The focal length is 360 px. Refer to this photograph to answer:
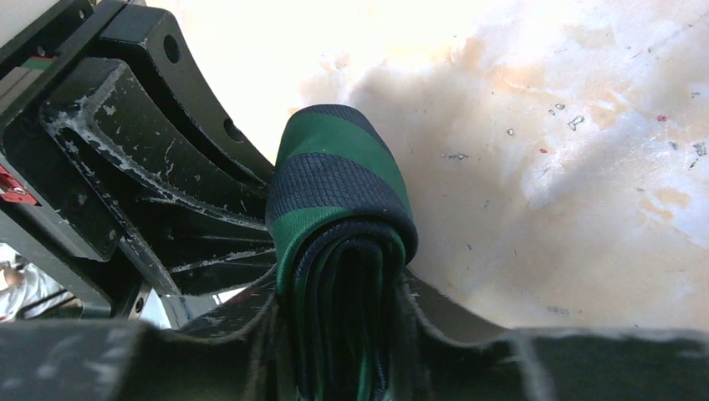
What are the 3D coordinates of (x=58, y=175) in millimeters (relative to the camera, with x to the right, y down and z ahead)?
(-71, -7, 85)

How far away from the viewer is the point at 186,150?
0.11 metres

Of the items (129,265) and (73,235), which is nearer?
(73,235)

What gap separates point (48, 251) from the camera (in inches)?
3.96

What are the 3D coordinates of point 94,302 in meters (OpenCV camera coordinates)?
(-0.093, 0.036, 0.128)

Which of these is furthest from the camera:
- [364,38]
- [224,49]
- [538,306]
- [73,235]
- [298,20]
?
[224,49]

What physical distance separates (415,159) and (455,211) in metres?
0.03

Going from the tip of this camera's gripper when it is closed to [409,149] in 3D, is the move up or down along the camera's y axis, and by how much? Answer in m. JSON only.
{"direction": "up", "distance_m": 0.042}

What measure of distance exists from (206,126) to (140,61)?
26 millimetres

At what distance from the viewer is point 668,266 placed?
0.09 metres

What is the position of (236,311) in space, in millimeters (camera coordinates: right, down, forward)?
(-27, 25, 81)

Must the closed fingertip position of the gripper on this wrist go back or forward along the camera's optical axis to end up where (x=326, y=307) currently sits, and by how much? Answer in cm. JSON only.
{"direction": "back", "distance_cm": 4.6}

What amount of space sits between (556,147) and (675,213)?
0.03m

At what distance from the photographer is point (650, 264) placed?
97mm

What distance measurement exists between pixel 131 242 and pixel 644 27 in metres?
0.16

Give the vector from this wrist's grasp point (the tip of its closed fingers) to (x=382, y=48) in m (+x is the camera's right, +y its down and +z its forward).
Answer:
(0.016, -0.085, 0.002)

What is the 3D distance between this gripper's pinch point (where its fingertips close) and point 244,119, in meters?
0.13

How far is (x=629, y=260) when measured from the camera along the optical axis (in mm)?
100

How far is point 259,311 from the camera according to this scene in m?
0.08

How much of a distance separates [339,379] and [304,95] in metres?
0.14

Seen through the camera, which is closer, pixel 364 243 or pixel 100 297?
pixel 364 243

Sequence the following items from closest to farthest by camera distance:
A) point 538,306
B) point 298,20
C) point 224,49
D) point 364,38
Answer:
1. point 538,306
2. point 364,38
3. point 298,20
4. point 224,49

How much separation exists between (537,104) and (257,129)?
0.16m

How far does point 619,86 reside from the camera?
0.319ft

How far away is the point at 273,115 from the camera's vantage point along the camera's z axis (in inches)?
8.31

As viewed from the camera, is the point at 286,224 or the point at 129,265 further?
the point at 129,265

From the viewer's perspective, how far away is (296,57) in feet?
0.62
